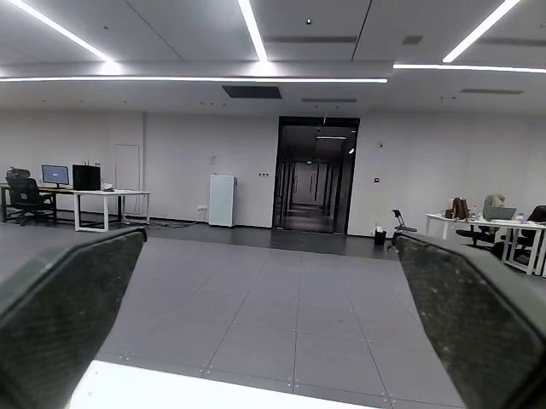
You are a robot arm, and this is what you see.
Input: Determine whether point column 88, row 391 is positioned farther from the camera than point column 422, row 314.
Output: yes
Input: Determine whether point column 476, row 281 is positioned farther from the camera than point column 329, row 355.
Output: no
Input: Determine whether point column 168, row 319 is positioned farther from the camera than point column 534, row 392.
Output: yes
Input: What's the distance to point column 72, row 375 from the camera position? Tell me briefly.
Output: Close to 6.3 centimeters.
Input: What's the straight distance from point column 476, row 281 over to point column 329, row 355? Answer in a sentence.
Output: My estimate is 158.1 centimeters.
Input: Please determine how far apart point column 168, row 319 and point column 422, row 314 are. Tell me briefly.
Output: ~185.6 centimeters
